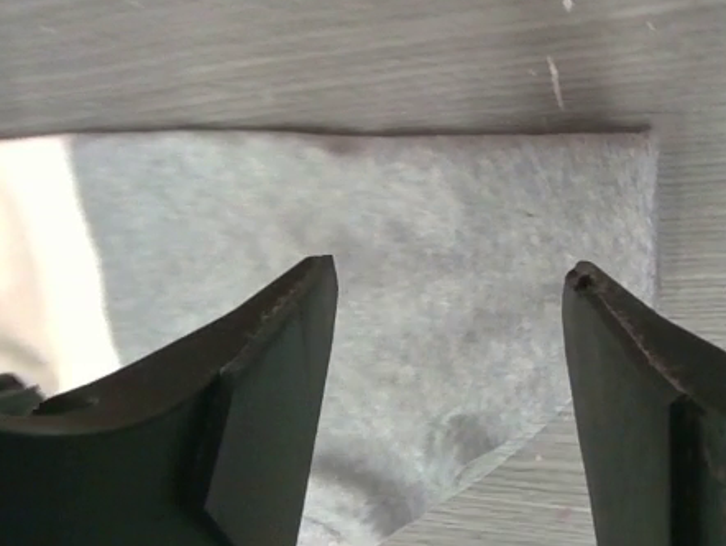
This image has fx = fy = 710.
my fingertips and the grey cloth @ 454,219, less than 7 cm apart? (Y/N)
N.
